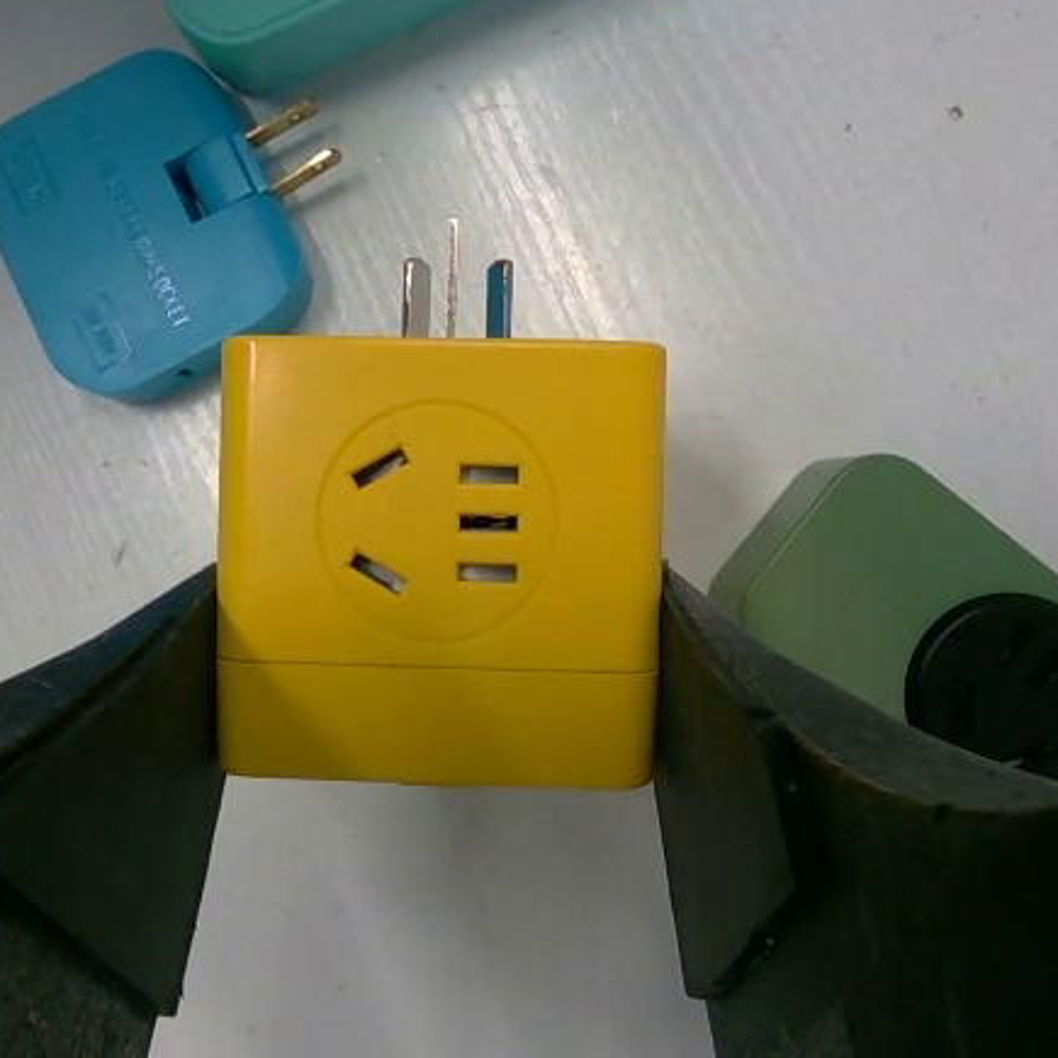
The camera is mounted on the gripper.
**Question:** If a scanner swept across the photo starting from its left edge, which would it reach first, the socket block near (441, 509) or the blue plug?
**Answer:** The blue plug

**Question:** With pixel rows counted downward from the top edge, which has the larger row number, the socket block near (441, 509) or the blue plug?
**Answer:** The socket block

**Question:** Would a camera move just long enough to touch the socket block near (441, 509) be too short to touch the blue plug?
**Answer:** Yes

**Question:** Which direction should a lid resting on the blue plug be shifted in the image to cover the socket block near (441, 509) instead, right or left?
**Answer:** Right

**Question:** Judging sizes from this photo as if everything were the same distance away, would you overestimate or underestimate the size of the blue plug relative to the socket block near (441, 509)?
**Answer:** Underestimate

